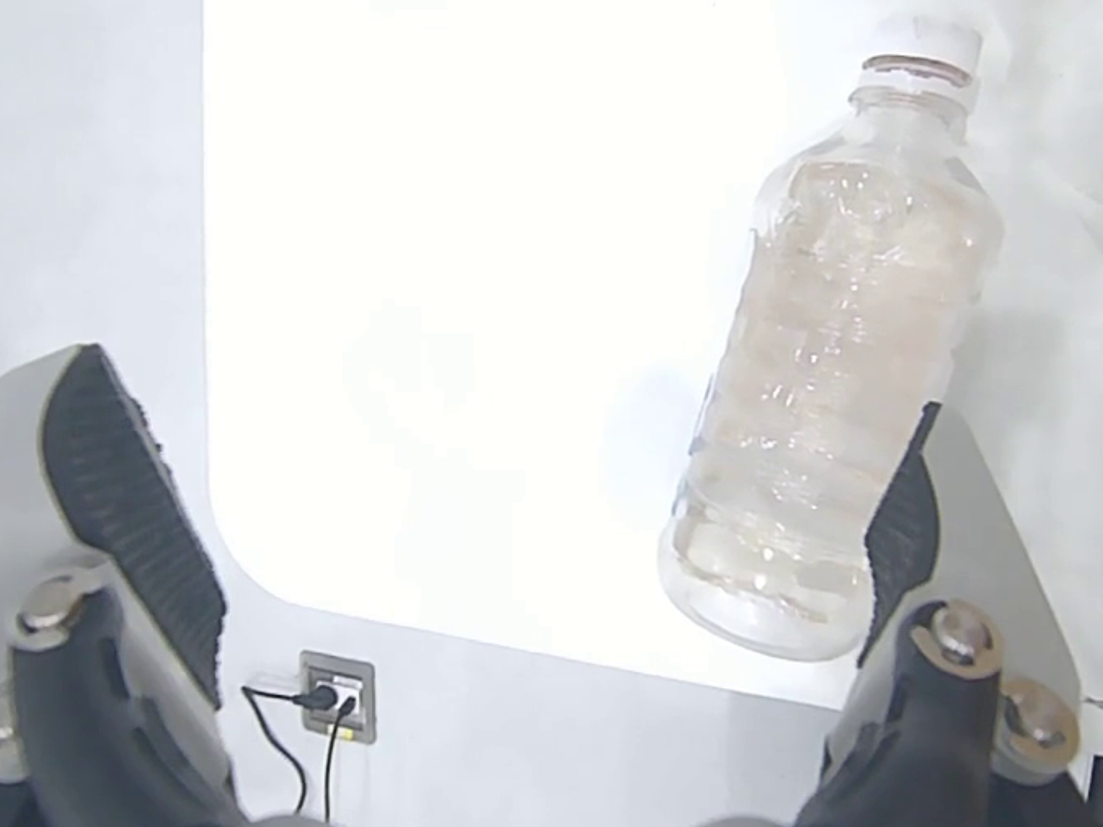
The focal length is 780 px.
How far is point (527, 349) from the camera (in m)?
0.295
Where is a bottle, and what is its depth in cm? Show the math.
Pixel: (873, 230)
Opposite edges: (735, 641), (947, 24)
Size in pixels = √((947 - 735)² + (641 - 24)²) = 652 px
Physical size ≈ 17.8 cm
Distance from the camera = focal length × physical size / size in pixels = 780 × 17.8 / 652 = 21.3 cm
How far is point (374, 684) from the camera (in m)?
1.037
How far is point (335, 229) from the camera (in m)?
0.315
